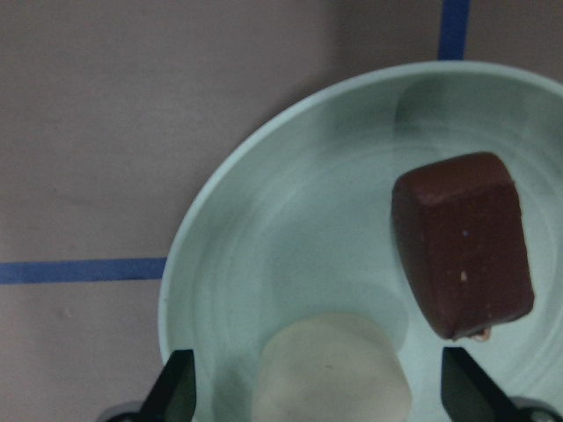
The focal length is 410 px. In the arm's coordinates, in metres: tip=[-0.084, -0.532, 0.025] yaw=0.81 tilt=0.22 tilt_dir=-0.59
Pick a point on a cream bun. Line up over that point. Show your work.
Cream bun: pixel (330, 369)
Spot straight below the gripper: (315, 358)
Error right in the picture ≈ 0.004 m
Error up in the picture ≈ 0.006 m (measured in the arm's xy plane; from this camera angle, the point appears below the landing spot)
Picture right, in the arm's axes = (cos(yaw), sin(yaw)) = (cos(0.81), sin(0.81)) = (0.689, 0.724)
Picture up, in the arm's axes = (-sin(yaw), cos(yaw)) = (-0.724, 0.689)
Move = error right · picture right + error up · picture up = 0.004 · (0.689, 0.724) + 0.006 · (-0.724, 0.689) = (-0.002, 0.007) m
Goal = tip + move = (-0.084, -0.532) + (-0.002, 0.007) = (-0.086, -0.525) m
Distance to move = √((-0.002)² + 0.007²) = 0.007 m
Lined up to begin with (within 0.02 m)? 0.007 < 0.02, so yes
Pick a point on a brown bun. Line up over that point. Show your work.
Brown bun: pixel (462, 241)
Spot straight below the gripper: (315, 358)
Error right in the picture ≈ 0.042 m
Error up in the picture ≈ 0.057 m
Picture right, in the arm's axes = (cos(yaw), sin(yaw)) = (cos(0.81), sin(0.81)) = (0.689, 0.724)
Picture up, in the arm's axes = (-sin(yaw), cos(yaw)) = (-0.724, 0.689)
Move = error right · picture right + error up · picture up = 0.042 · (0.689, 0.724) + 0.057 · (-0.724, 0.689) = (-0.012, 0.070) m
Goal = tip + move = (-0.084, -0.532) + (-0.012, 0.070) = (-0.096, -0.462) m
Distance to move = √((-0.012)² + 0.070²) = 0.071 m
Lined up to begin with (within 0.02 m)? 0.071 ≥ 0.02, so no
